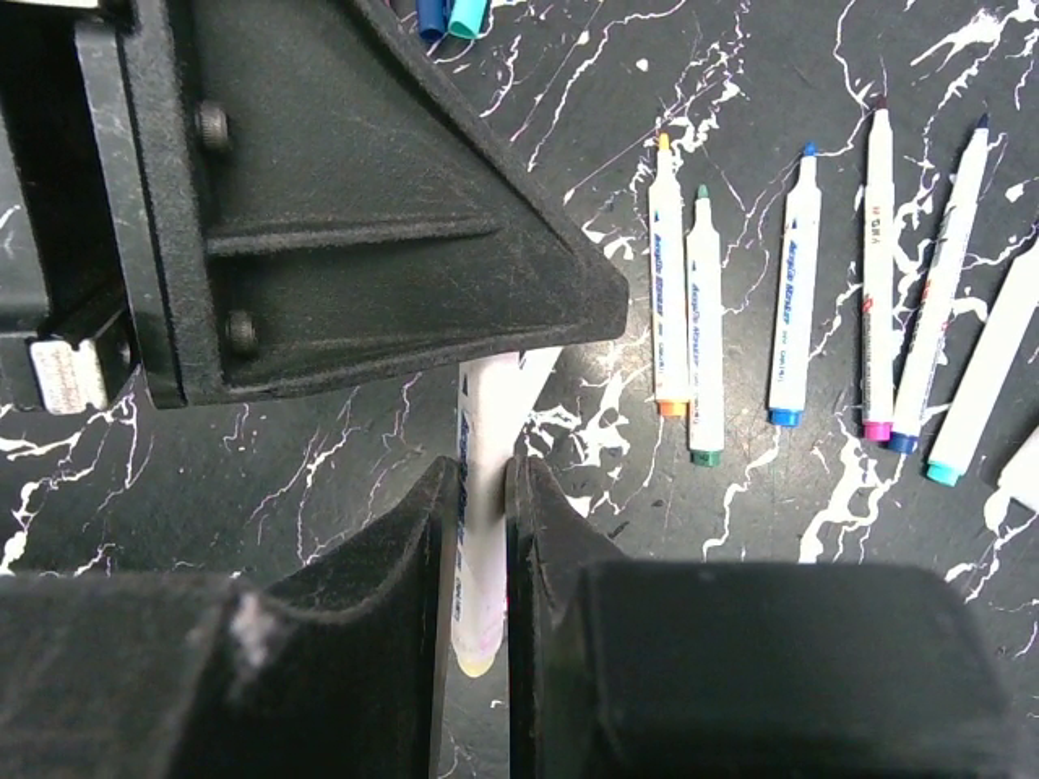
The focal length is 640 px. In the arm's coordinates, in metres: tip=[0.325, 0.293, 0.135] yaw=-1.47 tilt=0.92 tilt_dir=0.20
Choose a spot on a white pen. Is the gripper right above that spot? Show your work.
White pen: at (944, 276)
Spot straight below the gripper: (486, 467)
Error right in the image ≈ 0.161 m
Error up in the image ≈ 0.064 m
Image right, in the arm's axes = (cos(yaw), sin(yaw)) = (cos(-1.47), sin(-1.47)) = (0.101, -0.995)
Image up, in the arm's axes = (-sin(yaw), cos(yaw)) = (0.995, 0.101)
Move = error right × image right + error up × image up = 0.161 × (0.101, -0.995) + 0.064 × (0.995, 0.101) = (0.080, -0.154) m
Goal = tip + move = (0.325, 0.293) + (0.080, -0.154) = (0.405, 0.139) m
Length of the move = √(0.080² + (-0.154)²) = 0.174 m
Lined up (within 0.02 m)? 0.174 ≥ 0.02, so no
